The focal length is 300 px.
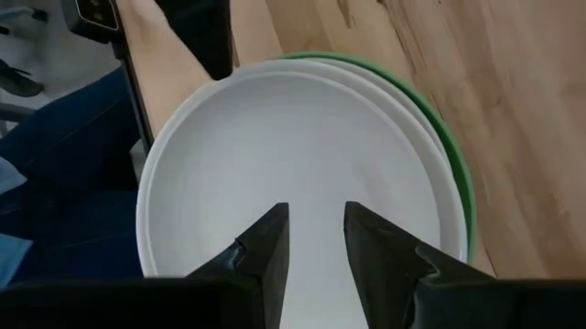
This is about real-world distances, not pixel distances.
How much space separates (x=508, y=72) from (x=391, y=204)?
0.137 meters

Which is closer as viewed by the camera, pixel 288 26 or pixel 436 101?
pixel 436 101

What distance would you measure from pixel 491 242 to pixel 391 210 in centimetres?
10.9

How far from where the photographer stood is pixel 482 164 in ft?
0.722

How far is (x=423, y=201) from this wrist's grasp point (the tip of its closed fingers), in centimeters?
8.1

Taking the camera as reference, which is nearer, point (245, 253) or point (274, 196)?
point (245, 253)

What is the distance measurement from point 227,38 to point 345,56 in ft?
0.405

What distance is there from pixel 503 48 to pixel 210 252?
0.259m

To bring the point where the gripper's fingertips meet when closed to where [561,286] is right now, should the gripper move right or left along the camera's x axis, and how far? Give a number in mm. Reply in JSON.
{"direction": "right", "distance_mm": 21}

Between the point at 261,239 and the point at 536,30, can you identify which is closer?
the point at 261,239

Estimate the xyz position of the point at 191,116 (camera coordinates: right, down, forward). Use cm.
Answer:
(-6.8, -3.2, 20.1)

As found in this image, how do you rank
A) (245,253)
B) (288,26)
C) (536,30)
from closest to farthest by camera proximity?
(245,253)
(536,30)
(288,26)

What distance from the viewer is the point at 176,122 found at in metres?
0.202

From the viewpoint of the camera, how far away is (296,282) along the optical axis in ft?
0.646

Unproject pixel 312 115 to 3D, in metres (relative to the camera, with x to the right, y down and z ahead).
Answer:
(0.013, -0.031, 0.189)

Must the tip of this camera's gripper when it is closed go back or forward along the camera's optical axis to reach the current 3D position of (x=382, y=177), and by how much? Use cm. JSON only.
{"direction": "forward", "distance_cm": 6.5}

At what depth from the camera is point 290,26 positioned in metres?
0.275

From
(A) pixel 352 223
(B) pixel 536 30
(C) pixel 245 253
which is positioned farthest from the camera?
(B) pixel 536 30

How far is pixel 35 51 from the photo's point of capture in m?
1.300

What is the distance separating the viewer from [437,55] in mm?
228

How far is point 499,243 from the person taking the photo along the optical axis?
0.717 feet

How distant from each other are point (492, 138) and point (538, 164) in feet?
0.111

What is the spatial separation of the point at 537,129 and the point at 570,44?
58 millimetres

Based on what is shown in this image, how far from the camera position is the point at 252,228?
0.080m

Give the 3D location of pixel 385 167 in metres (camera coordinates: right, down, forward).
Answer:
(0.054, 0.003, 0.172)

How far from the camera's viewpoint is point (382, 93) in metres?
0.169

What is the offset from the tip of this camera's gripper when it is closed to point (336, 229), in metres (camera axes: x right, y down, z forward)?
(0.018, 0.025, 0.083)
